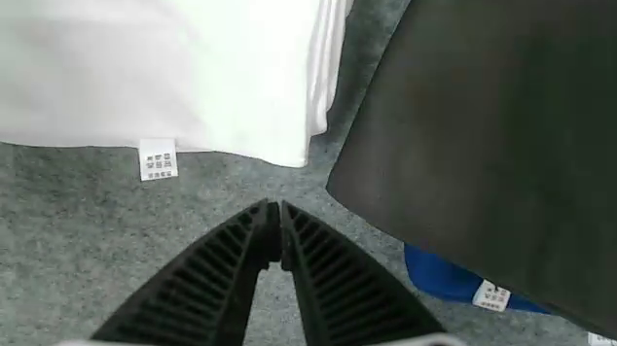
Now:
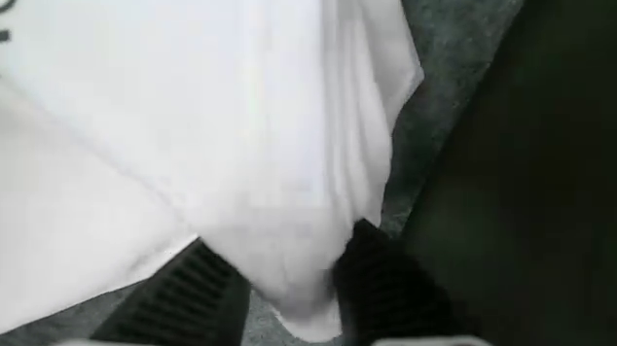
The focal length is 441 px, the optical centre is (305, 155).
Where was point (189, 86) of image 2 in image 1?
out of view
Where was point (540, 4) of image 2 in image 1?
out of view
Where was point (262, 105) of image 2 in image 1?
out of view
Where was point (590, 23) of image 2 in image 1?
out of view
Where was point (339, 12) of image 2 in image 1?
out of view
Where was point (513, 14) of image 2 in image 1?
out of view
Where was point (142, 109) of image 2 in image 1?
out of view
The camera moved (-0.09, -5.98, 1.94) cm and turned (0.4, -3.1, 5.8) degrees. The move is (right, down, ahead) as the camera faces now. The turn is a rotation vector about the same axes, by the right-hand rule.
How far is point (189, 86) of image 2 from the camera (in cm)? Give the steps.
Match in image 1: out of view, so can't triangulate
Depth by eye ≈ 11.5 cm
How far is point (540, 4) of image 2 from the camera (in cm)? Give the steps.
Match in image 1: out of view, so can't triangulate
Depth by eye ≈ 11.4 cm
